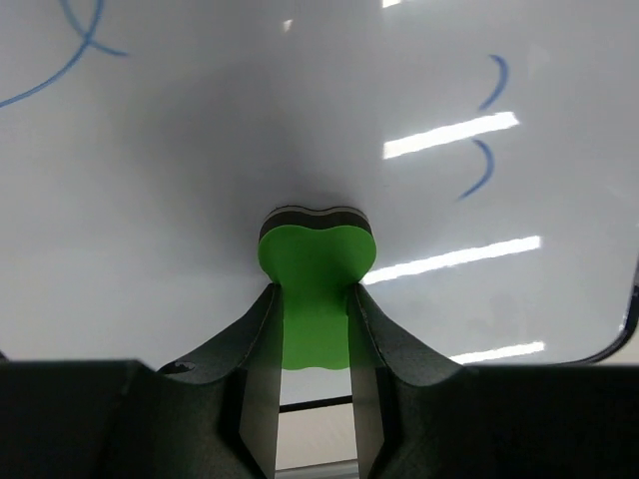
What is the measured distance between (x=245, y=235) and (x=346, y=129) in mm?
58

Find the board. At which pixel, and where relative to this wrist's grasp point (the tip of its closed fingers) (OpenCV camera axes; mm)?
(180, 180), offset (-51, -42, -4)

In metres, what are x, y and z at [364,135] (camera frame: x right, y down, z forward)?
(0.015, -0.037, 0.132)

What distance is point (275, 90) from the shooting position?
0.410ft

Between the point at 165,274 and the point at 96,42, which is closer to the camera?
the point at 96,42

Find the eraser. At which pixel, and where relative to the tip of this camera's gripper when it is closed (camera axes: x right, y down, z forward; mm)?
(316,262), offset (0, -11, -9)

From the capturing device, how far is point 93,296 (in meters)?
0.183

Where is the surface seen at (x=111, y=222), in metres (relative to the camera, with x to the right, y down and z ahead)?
(-0.086, -0.010, 0.158)

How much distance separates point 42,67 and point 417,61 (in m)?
0.120

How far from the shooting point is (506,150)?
13.4 centimetres

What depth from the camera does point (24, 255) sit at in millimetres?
171

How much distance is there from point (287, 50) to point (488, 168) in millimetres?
79

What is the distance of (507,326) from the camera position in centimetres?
18.2

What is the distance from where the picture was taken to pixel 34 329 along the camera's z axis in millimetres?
197

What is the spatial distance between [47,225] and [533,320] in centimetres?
21.6

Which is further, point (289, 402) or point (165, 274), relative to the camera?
point (289, 402)

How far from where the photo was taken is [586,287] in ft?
0.546

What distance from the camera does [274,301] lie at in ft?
0.393
